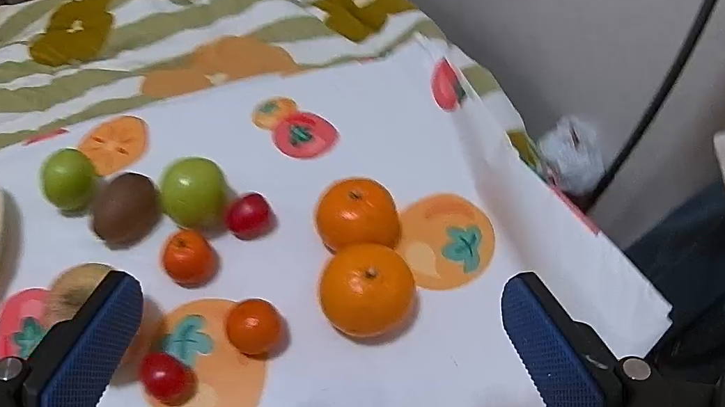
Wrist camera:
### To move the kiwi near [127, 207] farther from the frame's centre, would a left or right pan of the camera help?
Right.

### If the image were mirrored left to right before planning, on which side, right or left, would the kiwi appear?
Right.

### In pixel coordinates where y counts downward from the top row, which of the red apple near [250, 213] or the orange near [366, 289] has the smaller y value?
The red apple.

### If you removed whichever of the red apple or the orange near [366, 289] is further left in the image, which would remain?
The orange.

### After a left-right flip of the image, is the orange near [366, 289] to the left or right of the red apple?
Left.

